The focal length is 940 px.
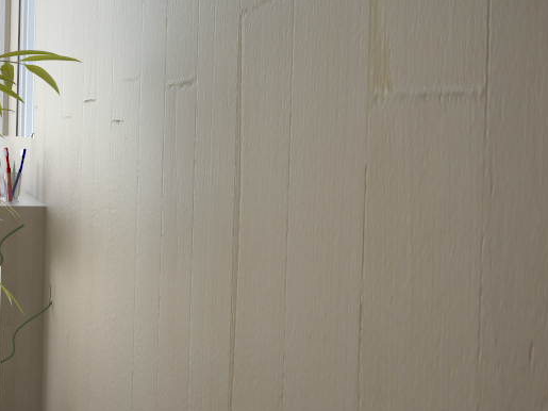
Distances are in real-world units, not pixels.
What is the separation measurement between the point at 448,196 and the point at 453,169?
0.07 feet

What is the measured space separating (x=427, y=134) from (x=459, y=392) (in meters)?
0.20

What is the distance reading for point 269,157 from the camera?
108 centimetres

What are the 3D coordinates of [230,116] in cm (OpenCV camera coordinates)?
(-6, -12, 121)

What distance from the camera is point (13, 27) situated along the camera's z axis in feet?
13.1

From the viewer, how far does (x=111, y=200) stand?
1.94 m

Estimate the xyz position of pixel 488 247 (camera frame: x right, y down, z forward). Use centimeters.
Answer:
(15, 3, 68)

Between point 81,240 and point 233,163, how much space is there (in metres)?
1.17

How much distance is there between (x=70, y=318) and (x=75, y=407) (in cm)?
22

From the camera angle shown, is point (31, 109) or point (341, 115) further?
point (31, 109)

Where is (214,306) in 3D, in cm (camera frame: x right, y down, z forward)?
(-8, 13, 128)

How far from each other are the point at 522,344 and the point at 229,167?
0.63m

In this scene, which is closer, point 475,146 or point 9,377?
point 475,146

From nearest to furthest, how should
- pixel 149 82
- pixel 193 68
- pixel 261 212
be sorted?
pixel 261 212
pixel 193 68
pixel 149 82

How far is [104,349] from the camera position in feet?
6.54

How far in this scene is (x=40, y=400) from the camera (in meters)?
2.95

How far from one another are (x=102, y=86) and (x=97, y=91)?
0.06 m

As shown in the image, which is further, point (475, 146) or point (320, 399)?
point (320, 399)

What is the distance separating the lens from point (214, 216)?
50.2 inches

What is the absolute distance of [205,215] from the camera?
1313 millimetres

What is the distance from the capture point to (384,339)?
82cm

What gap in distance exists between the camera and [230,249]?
1.21 m

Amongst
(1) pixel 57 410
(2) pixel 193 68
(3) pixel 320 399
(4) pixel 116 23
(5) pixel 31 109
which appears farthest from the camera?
(5) pixel 31 109
